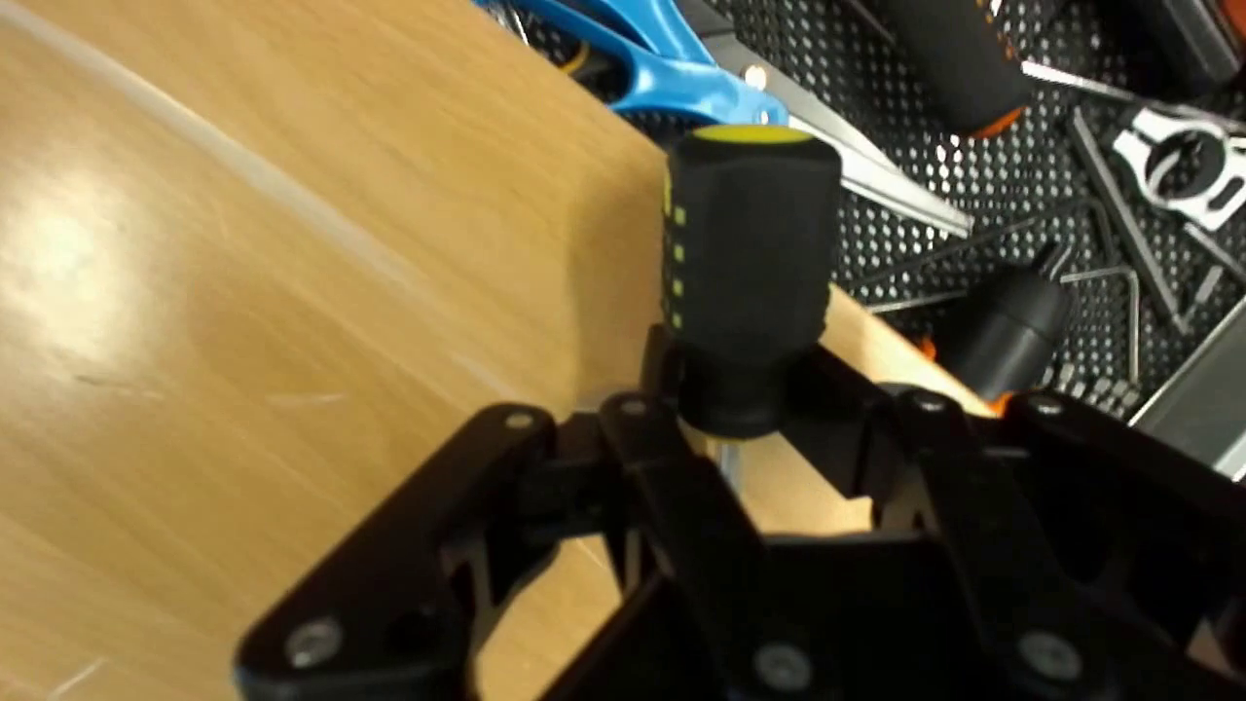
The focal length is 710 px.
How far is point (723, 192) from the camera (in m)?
0.130
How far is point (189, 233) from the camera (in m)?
0.156
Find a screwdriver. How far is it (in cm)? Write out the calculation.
Position in the image: (753, 244)
Opposite edges: (740, 438), (756, 126)
Apparent size = sqrt((756 - 740)^2 + (438 - 126)^2) = 312 px
True size: about 6.3 cm
Distance from the camera = focal length * true size / apparent size = 710 * 6.3 / 312 = 14.3 cm
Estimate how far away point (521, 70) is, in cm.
15.4
